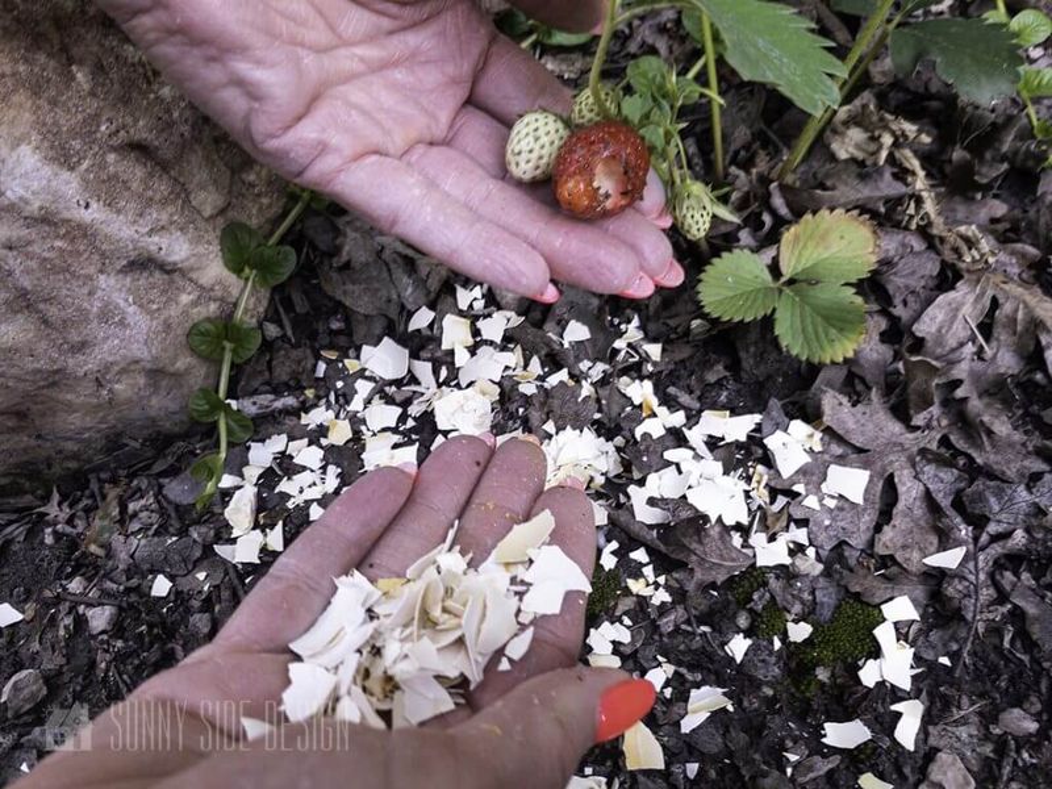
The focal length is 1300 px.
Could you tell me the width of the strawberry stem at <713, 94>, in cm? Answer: 0.3 centimetres
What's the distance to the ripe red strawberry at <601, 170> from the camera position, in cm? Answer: 36.8 centimetres
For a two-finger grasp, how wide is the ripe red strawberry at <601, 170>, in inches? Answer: 1.0 inches
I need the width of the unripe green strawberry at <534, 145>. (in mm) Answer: 15 millimetres
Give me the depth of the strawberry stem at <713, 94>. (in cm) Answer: 39.0 centimetres
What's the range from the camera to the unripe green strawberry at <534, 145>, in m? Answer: 0.384 metres
